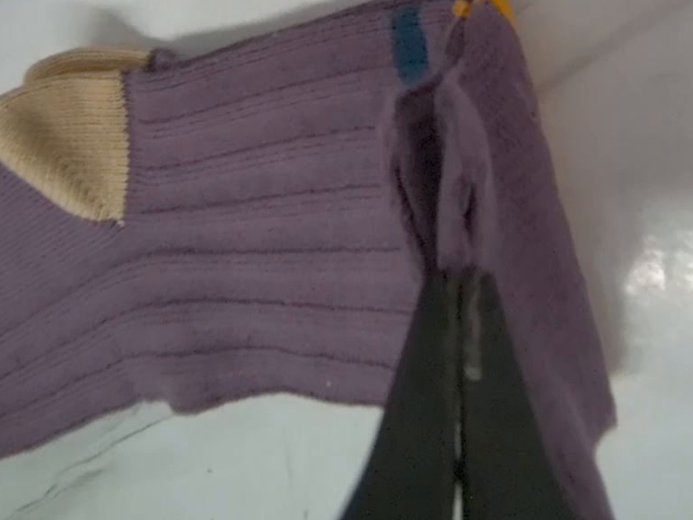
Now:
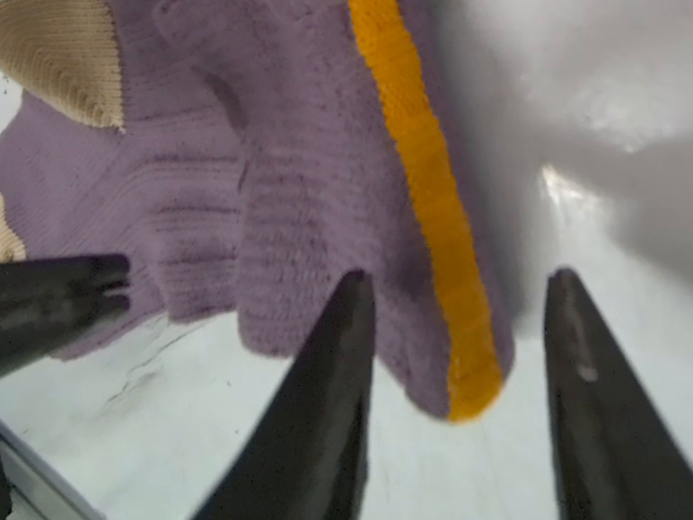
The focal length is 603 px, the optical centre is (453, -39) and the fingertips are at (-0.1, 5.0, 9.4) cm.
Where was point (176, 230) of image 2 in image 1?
[188, 321]
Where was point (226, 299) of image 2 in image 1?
[239, 388]
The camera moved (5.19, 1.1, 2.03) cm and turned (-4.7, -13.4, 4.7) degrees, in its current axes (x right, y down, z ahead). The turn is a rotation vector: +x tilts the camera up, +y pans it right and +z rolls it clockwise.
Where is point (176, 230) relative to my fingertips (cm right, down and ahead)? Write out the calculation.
Match in image 1: (188, 321)
Lens distortion: small
Corrected for the turn = (188, 321) rotated by (4.7, 13.4, -4.7) degrees = (375, 250)
Parallax in x = 375 - 176 = 199 px
Pixels from centre = 375 - 453 = -78 px
Depth = (focal length * move right - pixels from centre * move ahead) / parallax = (603 * 5.19 - (-78) * 2.03) / 199 = (3129.57 - (-158.34)) / 199 = 3287.91 / 199 = 16.5 cm
Right of the camera ≈ -7.6 cm
Down from the camera ≈ 6.9 cm
Offset = (right, down, depth) - fingertips = (-7.6, 6.9, 16.5) - (-0.1, 5.0, 9.4) = (-7.5, 1.9, 7.1) cm
Between the fingers? no
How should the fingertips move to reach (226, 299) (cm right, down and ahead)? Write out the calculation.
Match in image 1: (239, 388)
Lens distortion: small
Corrected for the turn = (239, 388) rotated by (4.7, 13.4, -4.7) degrees = (425, 310)
Parallax in x = 425 - 226 = 199 px
Pixels from centre = 425 - 453 = -28 px
Depth = (focal length * move right - pixels from centre * move ahead) / parallax = (603 * 5.19 - (-28) * 2.03) / 199 = (3129.57 - (-56.84)) / 199 = 3186.41 / 199 = 16.0 cm
Right of the camera ≈ -6.0 cm
Down from the camera ≈ 8.4 cm
Offset = (right, down, depth) - fingertips = (-6.0, 8.4, 16.0) - (-0.1, 5.0, 9.4) = (-5.9, 3.4, 6.6) cm
Between the fingers? no
